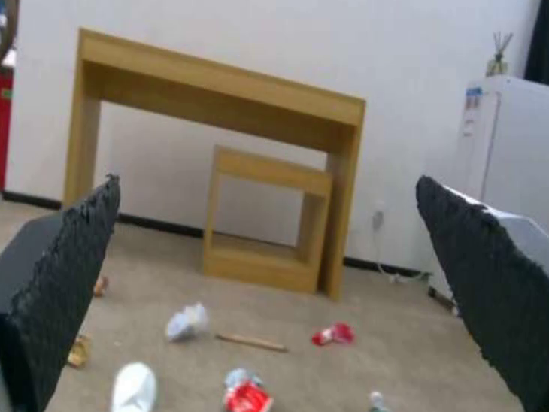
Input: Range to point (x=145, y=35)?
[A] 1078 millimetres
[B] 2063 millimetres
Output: [B]
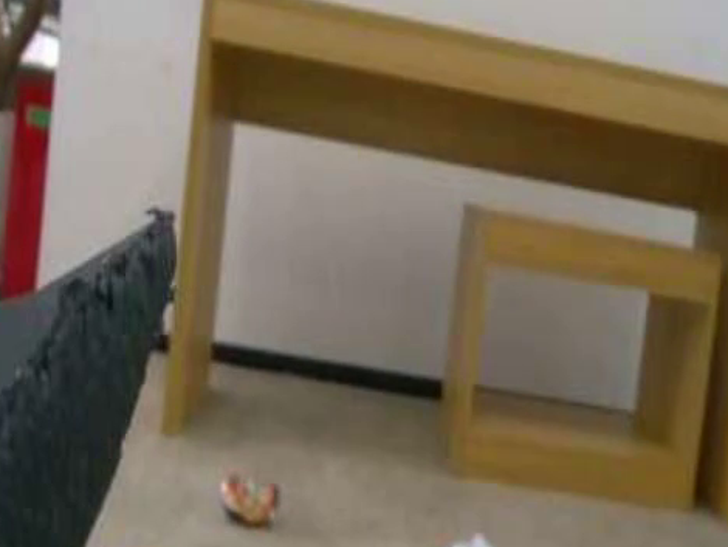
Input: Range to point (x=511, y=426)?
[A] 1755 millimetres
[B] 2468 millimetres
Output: [A]
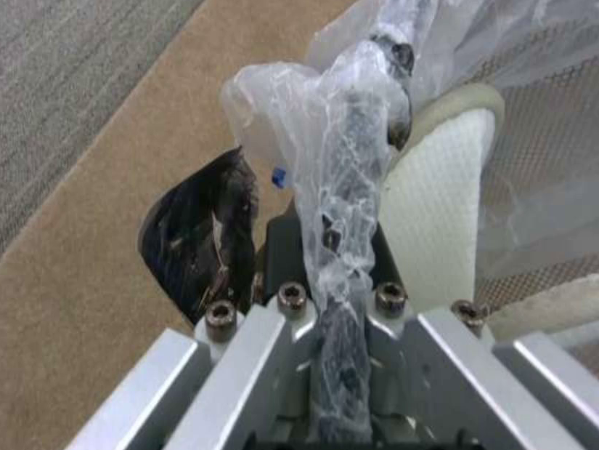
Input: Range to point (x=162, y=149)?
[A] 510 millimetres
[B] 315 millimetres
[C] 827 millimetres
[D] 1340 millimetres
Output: [A]
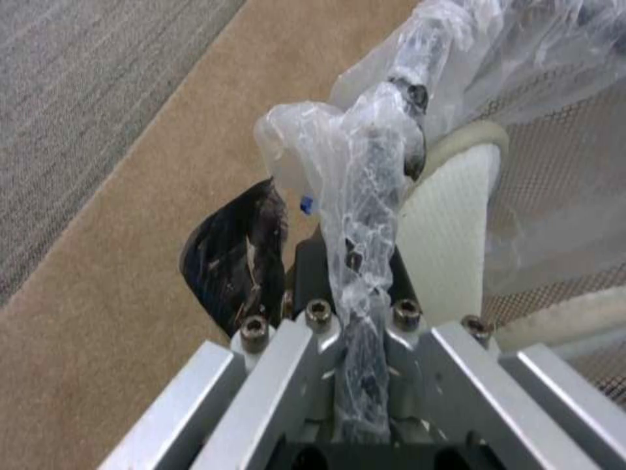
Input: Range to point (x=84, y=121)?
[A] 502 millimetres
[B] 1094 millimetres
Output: [A]
